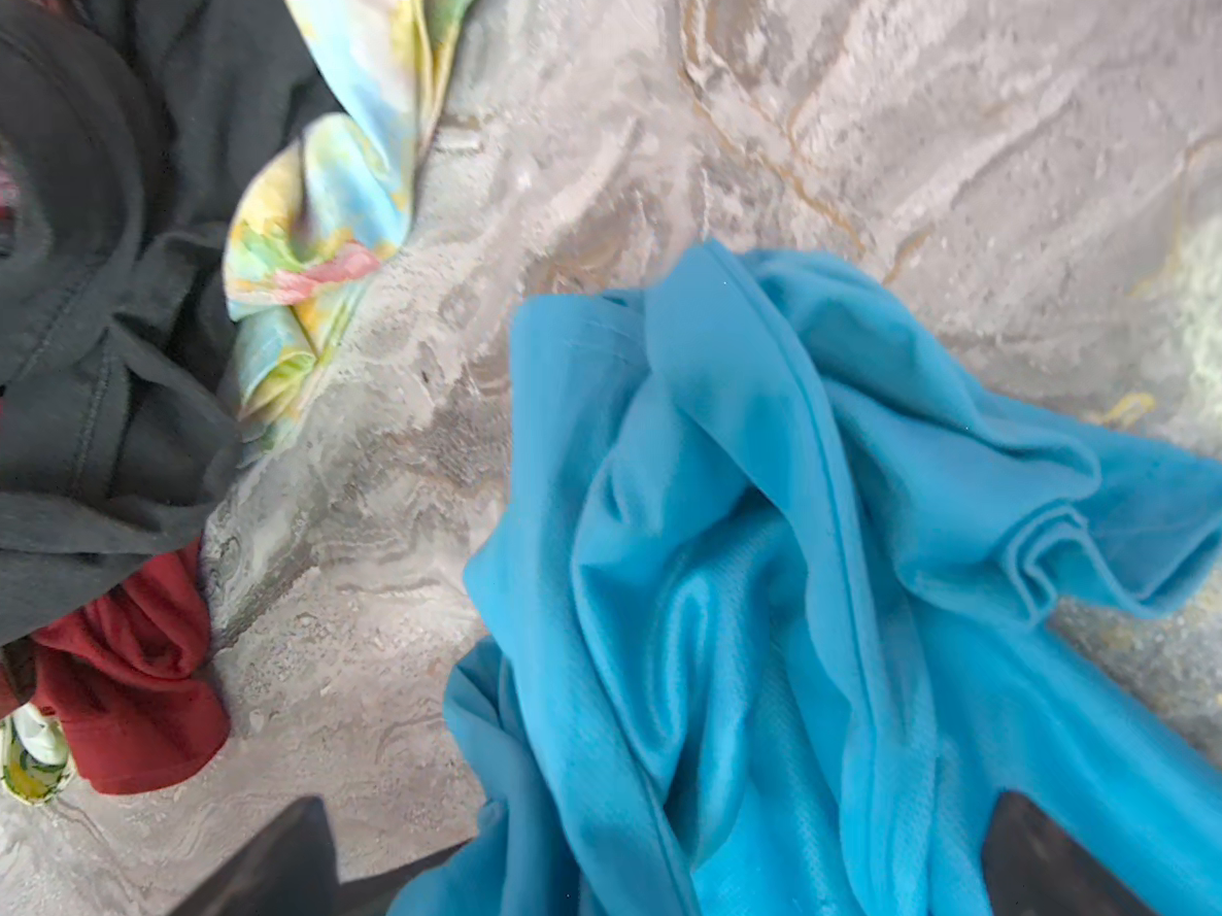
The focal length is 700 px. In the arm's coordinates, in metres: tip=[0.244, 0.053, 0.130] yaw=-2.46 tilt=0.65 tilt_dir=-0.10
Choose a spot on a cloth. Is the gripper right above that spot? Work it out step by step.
Cloth: at (781, 586)
Where the gripper would land: (793, 668)
Offset right in the image ≈ -0.002 m
Offset up in the image ≈ 0.018 m
Image right, in the arm's axes = (cos(yaw), sin(yaw)) = (cos(-2.46), sin(-2.46)) = (-0.777, -0.630)
Image up, in the arm's axes = (-sin(yaw), cos(yaw)) = (0.630, -0.777)
Move = offset right × image right + offset up × image up = -0.002 × (-0.777, -0.630) + 0.018 × (0.630, -0.777) = (0.013, -0.013) m
Target = tip + move = (0.244, 0.053) + (0.013, -0.013) = (0.257, 0.040) m
Distance to move = √(0.013² + (-0.013)²) = 0.018 m
Lined up (within 0.02 m)? 0.018 < 0.02, so yes
